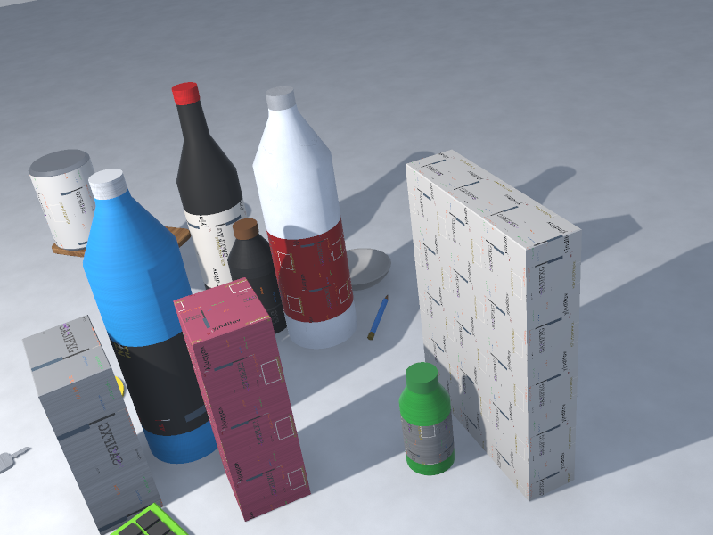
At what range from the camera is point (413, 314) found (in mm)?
983

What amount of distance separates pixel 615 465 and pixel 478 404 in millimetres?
140

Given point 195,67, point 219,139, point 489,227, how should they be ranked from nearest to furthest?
point 489,227 < point 219,139 < point 195,67

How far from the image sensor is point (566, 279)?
1.974 ft

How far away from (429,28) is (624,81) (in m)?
0.670

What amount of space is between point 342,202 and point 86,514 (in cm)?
66.0

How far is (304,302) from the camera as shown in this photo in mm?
912

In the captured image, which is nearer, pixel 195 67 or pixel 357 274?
pixel 357 274

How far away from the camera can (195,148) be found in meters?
0.930

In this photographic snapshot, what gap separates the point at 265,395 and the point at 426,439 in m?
0.162

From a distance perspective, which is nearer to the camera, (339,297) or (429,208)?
(429,208)

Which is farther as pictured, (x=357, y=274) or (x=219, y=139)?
(x=219, y=139)

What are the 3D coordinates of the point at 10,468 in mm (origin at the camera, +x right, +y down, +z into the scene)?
(-373, 216, 836)

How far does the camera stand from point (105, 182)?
672 mm

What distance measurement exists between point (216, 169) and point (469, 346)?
39.9 cm

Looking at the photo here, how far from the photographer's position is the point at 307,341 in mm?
945

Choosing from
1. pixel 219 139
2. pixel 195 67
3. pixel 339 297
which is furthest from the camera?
pixel 195 67

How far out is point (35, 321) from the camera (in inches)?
42.58

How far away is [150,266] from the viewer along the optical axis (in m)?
0.694

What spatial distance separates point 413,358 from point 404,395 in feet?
0.603

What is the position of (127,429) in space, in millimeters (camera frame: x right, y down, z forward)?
(-208, 147, 704)

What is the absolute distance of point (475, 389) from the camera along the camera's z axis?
74.2 centimetres

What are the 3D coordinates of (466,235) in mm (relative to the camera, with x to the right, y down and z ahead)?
(92, -27, 652)
